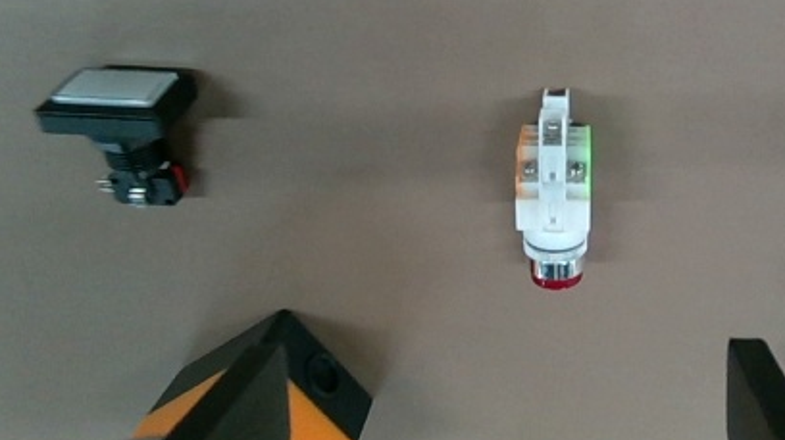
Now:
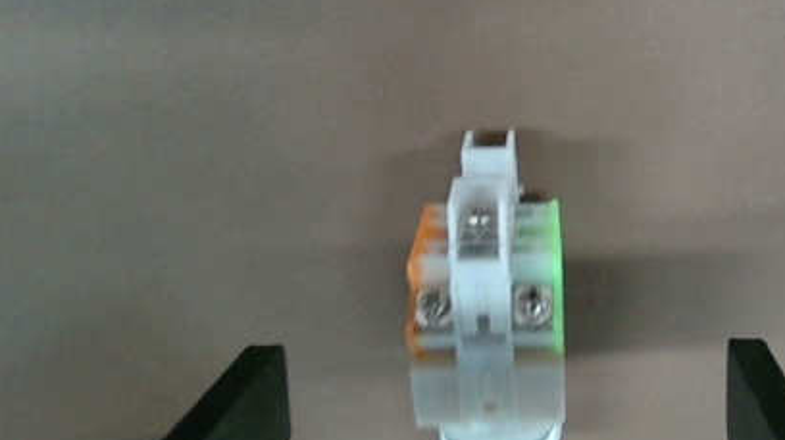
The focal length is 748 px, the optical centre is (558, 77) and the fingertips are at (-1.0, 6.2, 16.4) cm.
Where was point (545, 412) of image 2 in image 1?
[580, 228]
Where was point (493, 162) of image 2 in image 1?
[559, 102]
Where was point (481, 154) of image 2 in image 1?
[553, 99]
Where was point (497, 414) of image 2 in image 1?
[556, 226]
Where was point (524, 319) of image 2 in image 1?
[571, 176]
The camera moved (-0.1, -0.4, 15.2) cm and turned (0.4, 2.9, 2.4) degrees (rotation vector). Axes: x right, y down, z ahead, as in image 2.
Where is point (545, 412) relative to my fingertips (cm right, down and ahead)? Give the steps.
Match in image 1: (580, 228)
Lens distortion: small
With the camera's turn undone = (580, 228) rotated by (-0.4, -2.9, -2.4) degrees = (549, 233)
Disparity in y = 233 − 412 = -179 px
Pixels from centre = 233 − 77 = 156 px
Depth = (focal length × move down − pixels from centre × move ahead) / disparity = (748 × (-0.4) − 156 × 15.2) / (-179) = (-299.2 − 2371.2) / (-179) = -2670.4 / (-179) = 14.9 cm
Right of the camera = (x − centre x) × depth / focal length = (545 − 558) × 14.9 / 748 = -0.3 cm
Down from the camera = (y − centre y) × depth / focal length = (412 − 77) × 14.9 / 748 = 6.7 cm
From the fingertips = (right, down, depth) − fingertips = (-0.3, 6.7, 14.9) − (-1.0, 6.2, 16.4) = (0.7, 0.5, -1.5) cm
Between the fingers? yes
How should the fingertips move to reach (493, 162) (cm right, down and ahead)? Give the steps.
Match in image 1: (559, 102)
Lens distortion: small
With the camera's turn undone = (559, 102) rotated by (-0.4, -2.9, -2.4) degrees = (522, 108)
Disparity in y = 108 − 162 = -54 px
Pixels from centre = 108 − 77 = 31 px
Depth = (focal length × move down − pixels from centre × move ahead) / disparity = (748 × (-0.4) − 31 × 15.2) / (-54) = (-299.2 − 471.2) / (-54) = -770.4 / (-54) = 14.3 cm
Right of the camera = (x − centre x) × depth / focal length = (493 − 558) × 14.3 / 748 = -1.2 cm
Down from the camera = (y − centre y) × depth / focal length = (162 − 77) × 14.3 / 748 = 1.6 cm
From the fingertips = (right, down, depth) − fingertips = (-1.2, 1.6, 14.3) − (-1.0, 6.2, 16.4) = (-0.2, -4.6, -2.1) cm
Between the fingers? no
